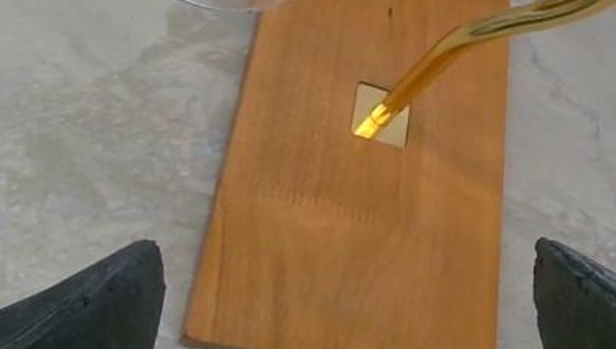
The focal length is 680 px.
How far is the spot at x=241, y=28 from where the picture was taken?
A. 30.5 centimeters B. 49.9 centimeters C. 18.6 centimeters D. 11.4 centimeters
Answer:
A
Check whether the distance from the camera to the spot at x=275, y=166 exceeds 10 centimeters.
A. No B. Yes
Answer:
B
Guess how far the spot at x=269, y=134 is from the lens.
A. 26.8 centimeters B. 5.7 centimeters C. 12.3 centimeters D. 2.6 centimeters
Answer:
A
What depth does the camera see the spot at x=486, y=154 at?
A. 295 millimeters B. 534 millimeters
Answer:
A
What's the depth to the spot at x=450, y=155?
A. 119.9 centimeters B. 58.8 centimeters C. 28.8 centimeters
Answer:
C
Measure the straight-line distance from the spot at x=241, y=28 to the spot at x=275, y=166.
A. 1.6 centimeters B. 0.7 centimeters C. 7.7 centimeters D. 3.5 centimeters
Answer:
C
